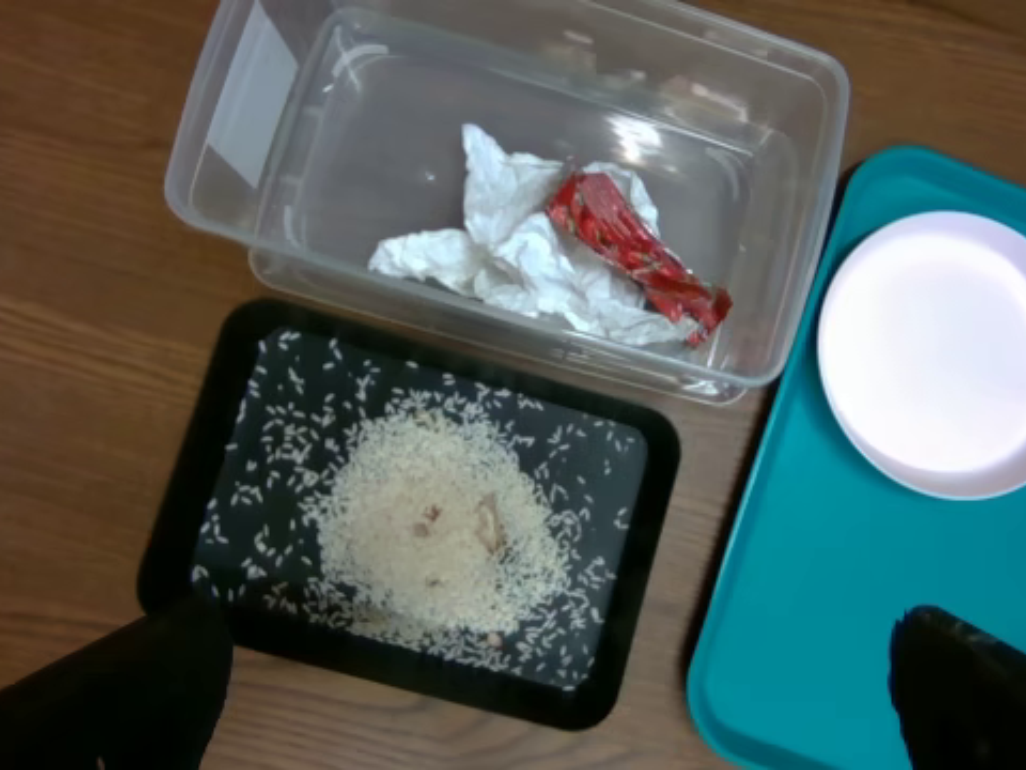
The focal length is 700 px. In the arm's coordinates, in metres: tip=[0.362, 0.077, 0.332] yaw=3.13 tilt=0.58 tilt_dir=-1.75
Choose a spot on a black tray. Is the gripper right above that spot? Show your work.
Black tray: at (270, 632)
Where the gripper would land: (502, 502)
Error right in the picture ≈ -0.134 m
Error up in the picture ≈ -0.078 m
Picture right, in the arm's axes = (cos(yaw), sin(yaw)) = (cos(3.13), sin(3.13)) = (-1.000, 0.012)
Picture up, in the arm's axes = (-sin(yaw), cos(yaw)) = (-0.012, -1.000)
Move = error right × picture right + error up × picture up = -0.134 × (-1.000, 0.012) + (-0.078) × (-0.012, -1.000) = (0.135, 0.076) m
New position = tip + move = (0.362, 0.077) + (0.135, 0.076) = (0.497, 0.153) m
Distance to move = √(0.135² + 0.076²) = 0.155 m
Lined up (within 0.02 m)? 0.155 ≥ 0.02, so no
